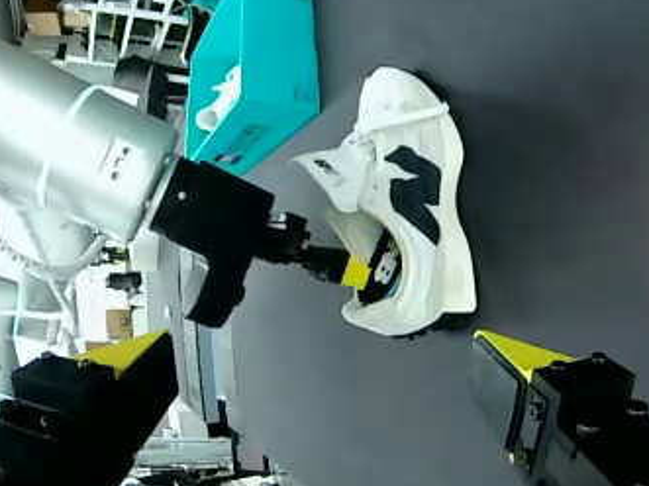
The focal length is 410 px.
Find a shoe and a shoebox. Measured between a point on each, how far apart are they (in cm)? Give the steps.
Shoe: at (393, 177), depth: about 38.2 cm
Shoebox: at (261, 30), depth: about 63.5 cm
Offset across the image: about 29.9 cm
Depth offset = 63.5 - 38.2 = 25.3 cm
Distance = sqrt(offset across the image^2 + depth offset^2) = sqrt(29.9^2 + 25.3^2) = 39.2 cm
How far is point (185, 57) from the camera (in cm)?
164.3
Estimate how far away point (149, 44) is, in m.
4.598
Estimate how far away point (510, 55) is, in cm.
35.3
